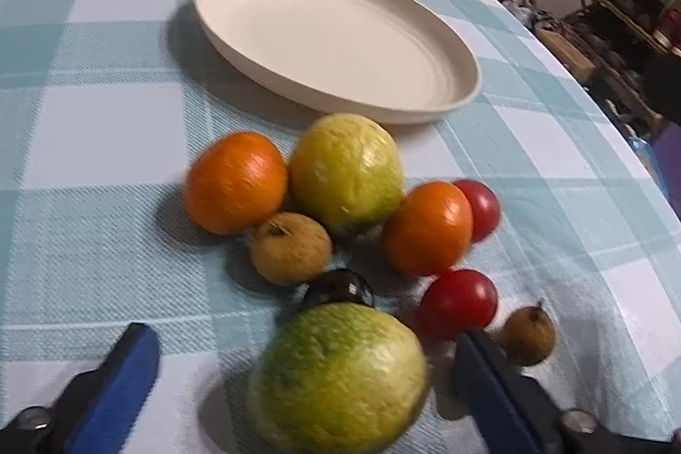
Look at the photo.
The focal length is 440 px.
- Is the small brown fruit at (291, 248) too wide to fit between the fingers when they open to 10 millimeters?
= yep
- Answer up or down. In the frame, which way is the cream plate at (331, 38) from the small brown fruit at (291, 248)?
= up
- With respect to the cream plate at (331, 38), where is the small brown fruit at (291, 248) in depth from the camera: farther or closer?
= closer
